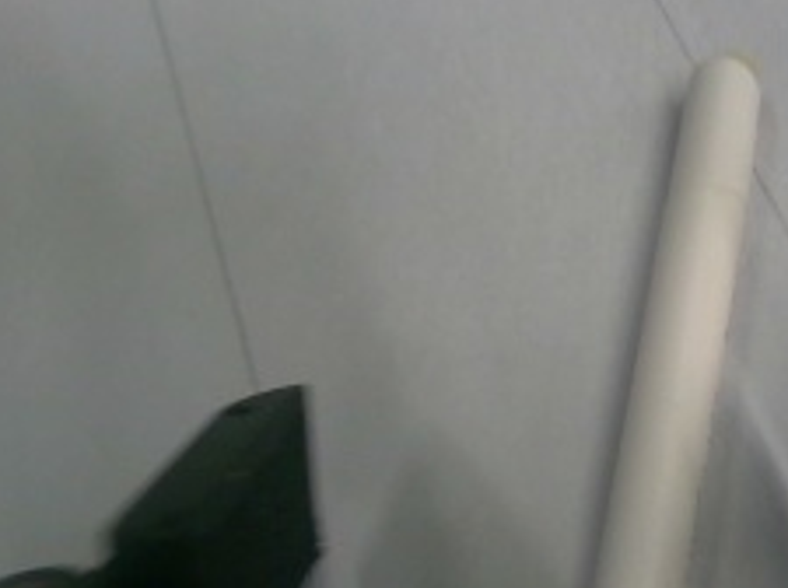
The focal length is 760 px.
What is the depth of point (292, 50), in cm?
14.5
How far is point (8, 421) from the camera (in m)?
0.12
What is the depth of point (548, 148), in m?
0.14
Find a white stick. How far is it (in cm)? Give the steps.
Pixel: (667, 446)
Endpoints: (620, 430), (707, 445)
Size in pixels = sqrt((707 - 620)**2 + (445 - 430)**2) = 88 px
Physical size ~ 1.2 cm
Depth = focal length * physical size / size in pixels = 760 * 1.2 / 88 = 10.4 cm
